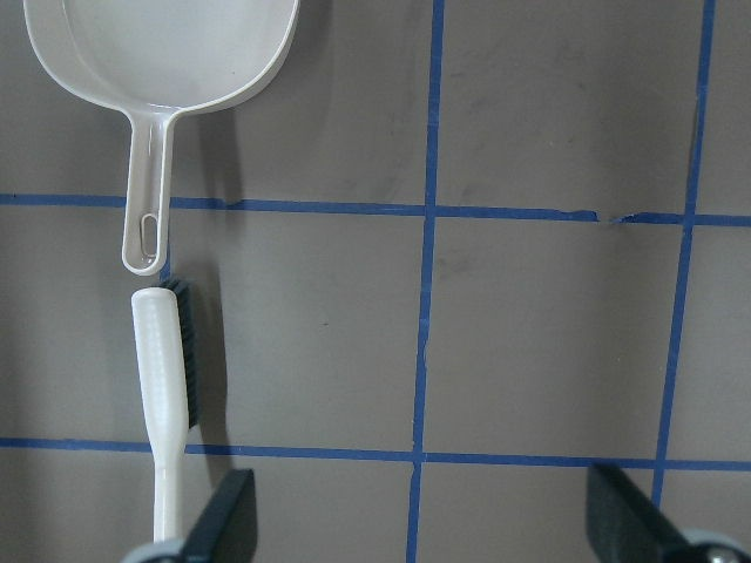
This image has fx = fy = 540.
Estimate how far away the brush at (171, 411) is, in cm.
47.3
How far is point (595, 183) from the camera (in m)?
0.49
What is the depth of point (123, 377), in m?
0.52
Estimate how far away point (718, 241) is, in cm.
49.7
